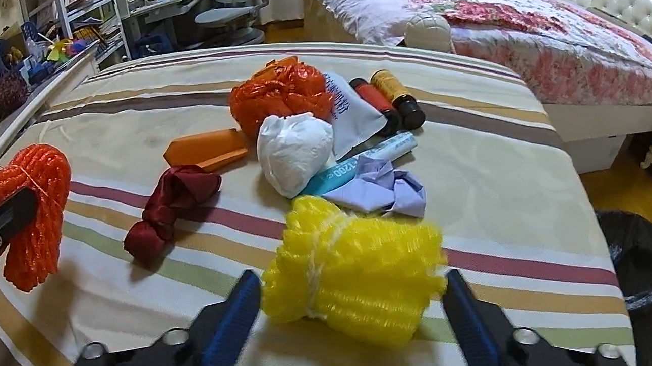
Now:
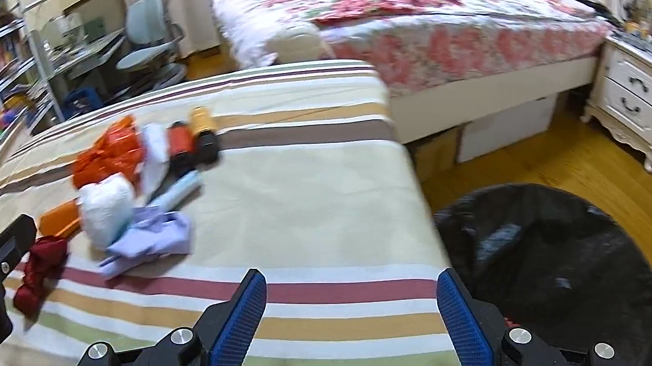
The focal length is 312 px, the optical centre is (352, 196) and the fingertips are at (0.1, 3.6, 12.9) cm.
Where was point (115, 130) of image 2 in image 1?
[297, 66]
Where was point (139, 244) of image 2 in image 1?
[374, 198]
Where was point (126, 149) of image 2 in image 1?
[315, 90]
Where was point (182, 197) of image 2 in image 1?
[396, 157]
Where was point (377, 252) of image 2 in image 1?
[582, 244]
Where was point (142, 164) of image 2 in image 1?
[338, 112]
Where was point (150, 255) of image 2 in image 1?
[385, 212]
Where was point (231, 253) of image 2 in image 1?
[468, 225]
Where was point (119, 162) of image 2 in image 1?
[308, 102]
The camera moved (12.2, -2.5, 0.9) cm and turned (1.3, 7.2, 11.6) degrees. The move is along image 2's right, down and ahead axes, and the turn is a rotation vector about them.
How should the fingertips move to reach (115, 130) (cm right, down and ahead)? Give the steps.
In image 1: (297, 66)
Lens distortion: too large to triangulate
Depth by eye ≈ 20.9 cm
Right of the camera ≈ -20.7 cm
Down from the camera ≈ -5.7 cm
From the fingertips = (right, down, depth) − fingertips = (-20.7, -5.7, 20.9) − (0.1, 3.6, 12.9) = (-20.8, -9.3, 8.0) cm
Between the fingers? no
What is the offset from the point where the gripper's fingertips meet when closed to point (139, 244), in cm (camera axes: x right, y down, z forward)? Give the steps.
In image 1: (374, 198)
Lens distortion: too large to triangulate
Depth by eye ≈ 15.7 cm
Right of the camera ≈ -13.1 cm
Down from the camera ≈ 3.0 cm
From the fingertips = (right, down, depth) − fingertips = (-13.1, 3.0, 15.7) − (0.1, 3.6, 12.9) = (-13.2, -0.6, 2.8) cm
Between the fingers? no
